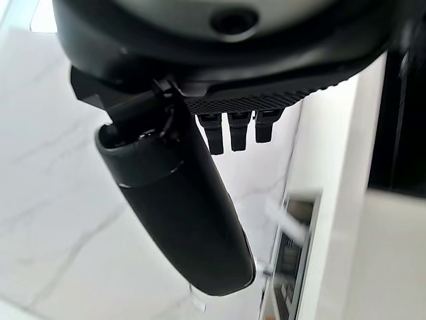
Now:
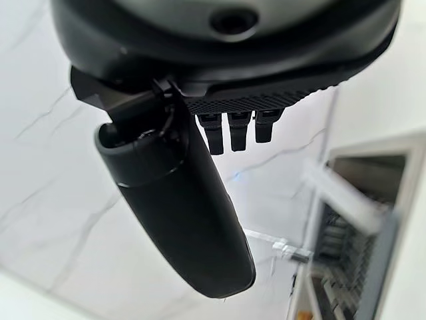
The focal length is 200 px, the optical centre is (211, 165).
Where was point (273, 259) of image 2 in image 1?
hidden
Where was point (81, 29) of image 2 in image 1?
on the gripper
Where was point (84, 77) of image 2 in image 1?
on the gripper
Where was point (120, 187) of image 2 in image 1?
on the gripper
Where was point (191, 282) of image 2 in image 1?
on the gripper
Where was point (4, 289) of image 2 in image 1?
out of view
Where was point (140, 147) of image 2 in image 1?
on the gripper
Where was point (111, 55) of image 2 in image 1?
on the gripper
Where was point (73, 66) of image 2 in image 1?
on the gripper
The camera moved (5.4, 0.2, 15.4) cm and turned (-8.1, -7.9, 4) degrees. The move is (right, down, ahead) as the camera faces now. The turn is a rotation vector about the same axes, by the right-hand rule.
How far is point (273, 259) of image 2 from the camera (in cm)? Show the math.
Same point in image 1: hidden, so can't triangulate
Estimated depth: about 69.6 cm
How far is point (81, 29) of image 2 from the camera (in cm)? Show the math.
Same point in image 1: it moves with the camera, so can't triangulate
Estimated depth: about 4.2 cm
